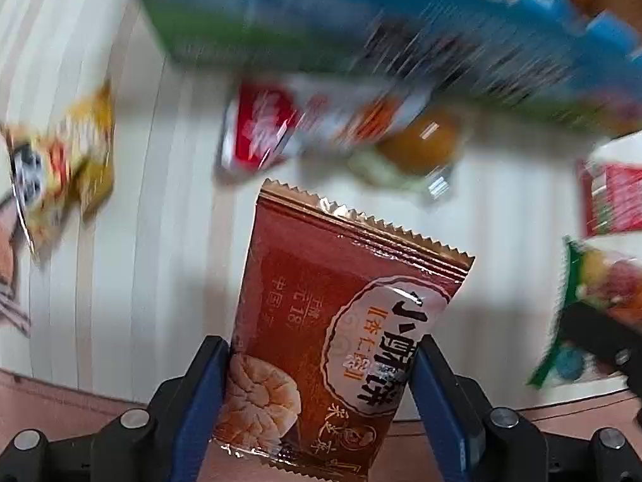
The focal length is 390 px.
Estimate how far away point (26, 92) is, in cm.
19.5
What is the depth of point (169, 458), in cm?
6.4
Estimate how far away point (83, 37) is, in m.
0.200
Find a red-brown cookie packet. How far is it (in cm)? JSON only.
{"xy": [343, 291], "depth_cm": 10.5}
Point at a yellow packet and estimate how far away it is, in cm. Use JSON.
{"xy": [59, 163], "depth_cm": 19.7}
